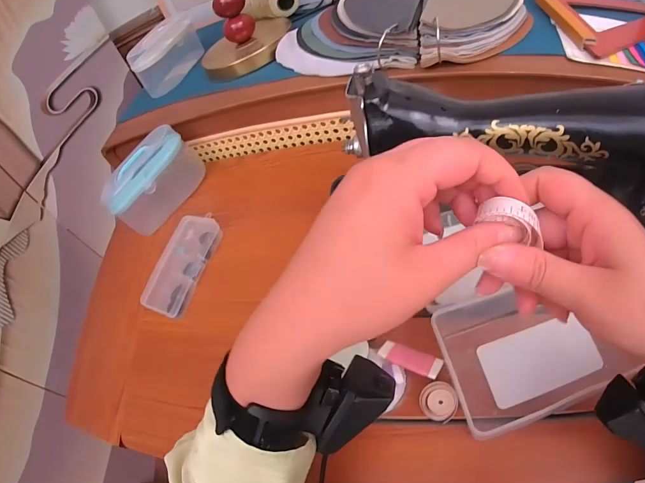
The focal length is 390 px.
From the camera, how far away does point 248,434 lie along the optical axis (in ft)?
0.597

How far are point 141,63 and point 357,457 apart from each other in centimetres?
63.5

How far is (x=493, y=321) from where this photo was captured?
0.322 meters

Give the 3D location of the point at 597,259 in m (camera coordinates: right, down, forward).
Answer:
(0.125, 0.005, 0.147)

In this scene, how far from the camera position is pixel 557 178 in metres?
0.167

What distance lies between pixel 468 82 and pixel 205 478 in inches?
17.41

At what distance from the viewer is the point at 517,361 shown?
29.5cm

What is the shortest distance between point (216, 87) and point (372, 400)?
0.516 meters

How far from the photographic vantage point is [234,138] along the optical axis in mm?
558

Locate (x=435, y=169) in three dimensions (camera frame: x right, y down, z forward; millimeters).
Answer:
(46, -31, 157)

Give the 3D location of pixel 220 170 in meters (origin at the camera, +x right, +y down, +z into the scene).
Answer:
(-0.157, -0.108, 0.570)

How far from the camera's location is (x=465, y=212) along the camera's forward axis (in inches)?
7.76

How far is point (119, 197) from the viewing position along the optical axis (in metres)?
0.506

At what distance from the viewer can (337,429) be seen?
210mm

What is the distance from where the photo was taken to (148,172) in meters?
0.503
